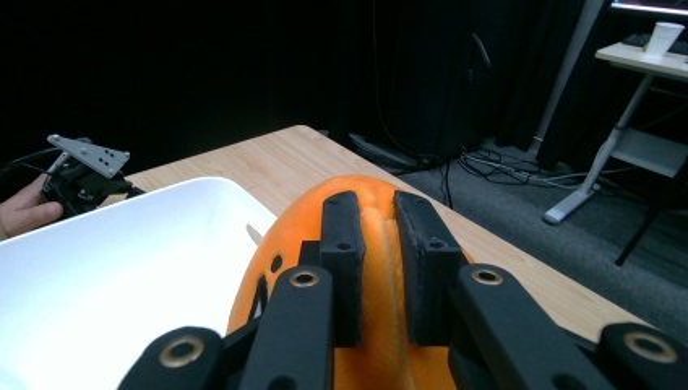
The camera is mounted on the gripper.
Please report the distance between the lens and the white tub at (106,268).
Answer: 33.2 centimeters from the camera.
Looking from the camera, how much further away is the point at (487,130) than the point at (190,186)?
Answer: That's about 174.3 centimeters.
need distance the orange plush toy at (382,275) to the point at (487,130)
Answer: Looks like 221.5 centimeters.
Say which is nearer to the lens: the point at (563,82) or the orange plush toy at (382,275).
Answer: The orange plush toy at (382,275) is the nearer one.
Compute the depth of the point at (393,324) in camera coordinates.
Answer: Somewhere near 8.2 centimeters.
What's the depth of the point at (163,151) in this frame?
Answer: It's roughly 145.2 centimeters from the lens.
